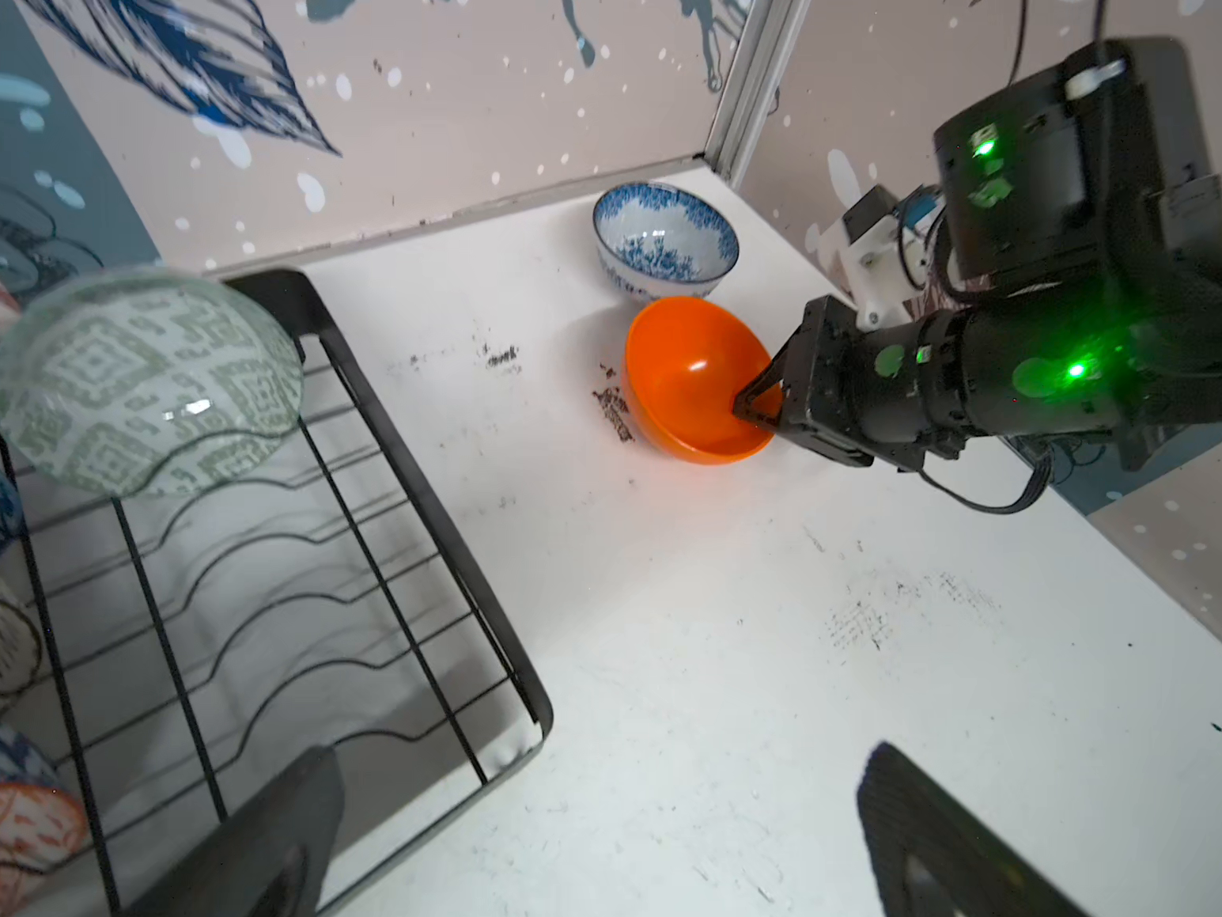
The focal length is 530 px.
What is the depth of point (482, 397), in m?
0.376
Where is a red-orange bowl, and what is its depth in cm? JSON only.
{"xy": [696, 354], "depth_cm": 38.9}
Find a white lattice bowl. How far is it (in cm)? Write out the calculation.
Location: (670, 248)
Edges: (597, 245), (735, 234)
Apparent size = √((735 - 597)² + (245 - 234)²) = 138 px
True size ≈ 11.4 cm
Distance from the camera = focal length × true size / apparent size = 530 × 11.4 / 138 = 43.8 cm
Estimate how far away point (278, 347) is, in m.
0.290
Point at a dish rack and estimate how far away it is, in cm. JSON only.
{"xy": [274, 615], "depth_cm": 27.6}
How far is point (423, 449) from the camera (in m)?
0.346
